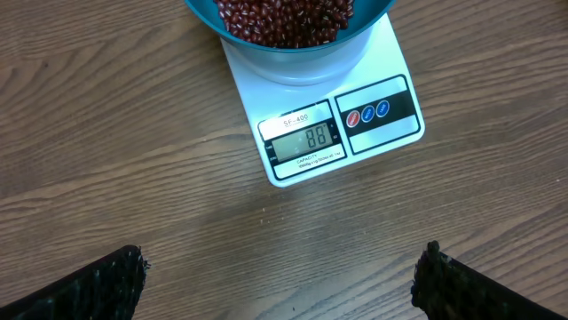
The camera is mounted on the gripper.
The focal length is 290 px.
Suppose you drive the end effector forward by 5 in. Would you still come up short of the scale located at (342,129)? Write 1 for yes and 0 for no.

1

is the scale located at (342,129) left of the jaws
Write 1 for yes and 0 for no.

0

